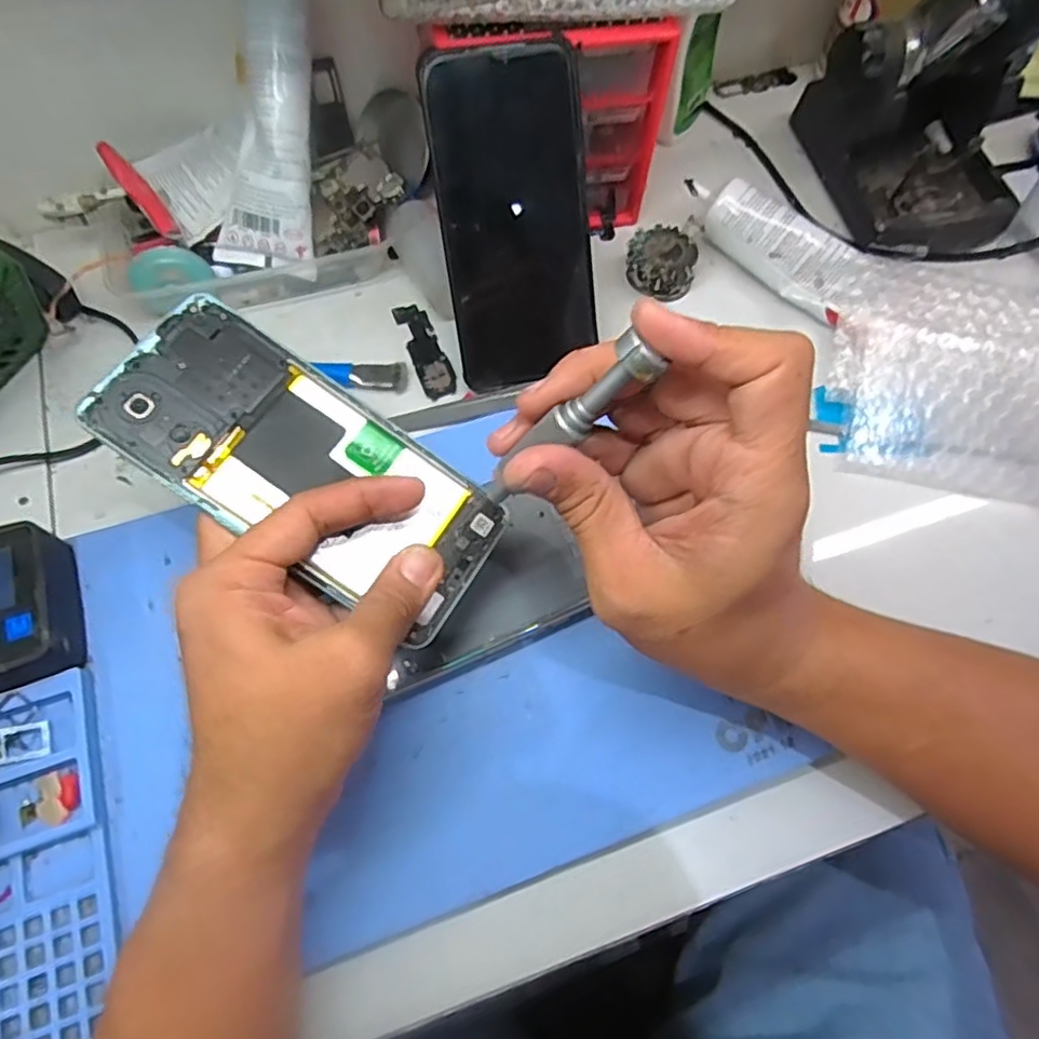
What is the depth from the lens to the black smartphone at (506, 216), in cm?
36.5
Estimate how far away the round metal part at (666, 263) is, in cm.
42.6
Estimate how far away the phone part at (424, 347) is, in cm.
41.0
